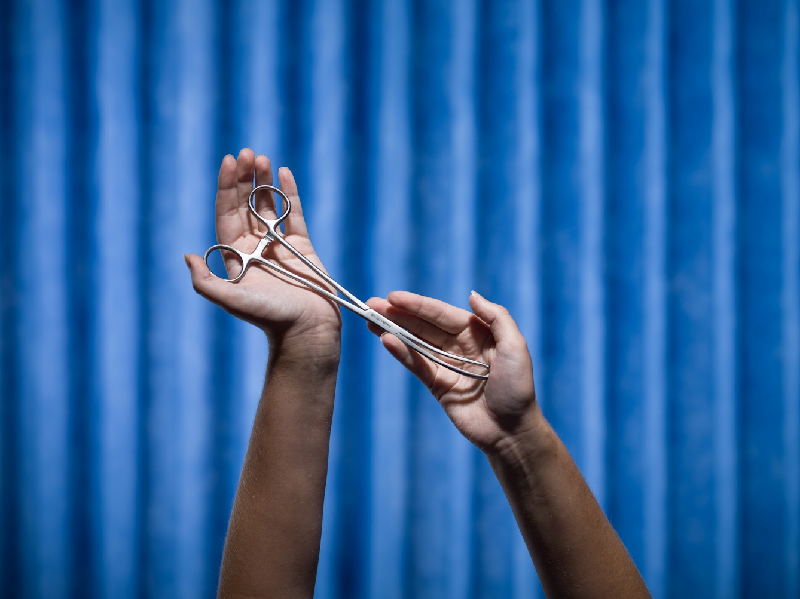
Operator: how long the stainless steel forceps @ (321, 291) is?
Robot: 24.0 cm
